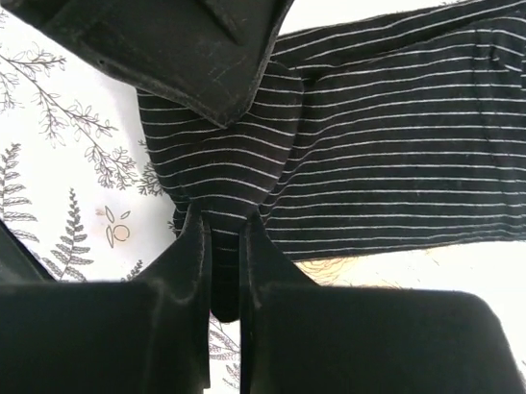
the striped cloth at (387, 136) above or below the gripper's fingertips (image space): above
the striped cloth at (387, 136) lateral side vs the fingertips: right
